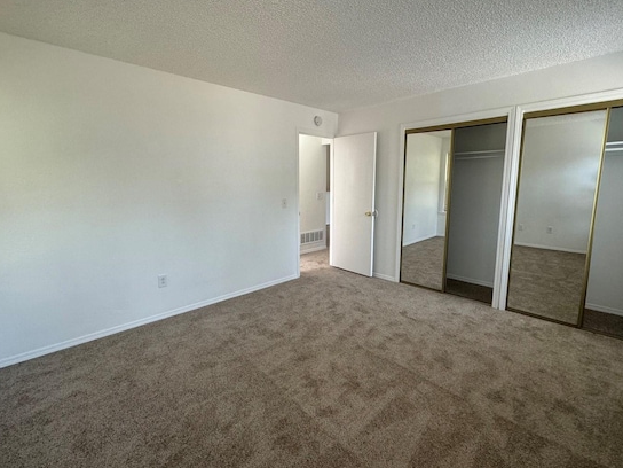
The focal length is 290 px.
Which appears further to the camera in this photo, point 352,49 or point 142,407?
point 352,49

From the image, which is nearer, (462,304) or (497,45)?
(497,45)

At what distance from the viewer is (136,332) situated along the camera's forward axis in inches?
108

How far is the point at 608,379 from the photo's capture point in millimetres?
2017

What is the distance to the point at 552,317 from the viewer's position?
2818 millimetres

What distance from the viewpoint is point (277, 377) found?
2.09 metres

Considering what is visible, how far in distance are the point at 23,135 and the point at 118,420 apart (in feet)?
7.02

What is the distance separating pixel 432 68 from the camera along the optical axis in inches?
101

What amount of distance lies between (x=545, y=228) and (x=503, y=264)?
0.54 metres

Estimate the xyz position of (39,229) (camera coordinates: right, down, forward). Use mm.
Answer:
(-2144, -40, 2298)

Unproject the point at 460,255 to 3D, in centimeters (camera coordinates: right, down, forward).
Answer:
(195, 27, 370)

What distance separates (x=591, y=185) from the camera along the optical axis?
8.32 ft

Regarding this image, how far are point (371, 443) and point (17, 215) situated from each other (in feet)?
9.57

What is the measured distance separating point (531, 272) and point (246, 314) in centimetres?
306

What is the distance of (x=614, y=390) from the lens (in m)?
1.91

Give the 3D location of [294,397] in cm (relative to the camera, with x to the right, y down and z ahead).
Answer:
(-11, 106, 191)

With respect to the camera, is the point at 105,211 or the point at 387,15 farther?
the point at 105,211

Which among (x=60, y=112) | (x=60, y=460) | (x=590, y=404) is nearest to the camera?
(x=60, y=460)

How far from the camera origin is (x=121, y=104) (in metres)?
2.51

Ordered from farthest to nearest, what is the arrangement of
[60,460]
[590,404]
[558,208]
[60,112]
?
[558,208]
[60,112]
[590,404]
[60,460]

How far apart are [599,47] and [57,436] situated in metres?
4.54

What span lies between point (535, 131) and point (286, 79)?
2.54m

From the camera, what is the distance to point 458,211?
11.8ft
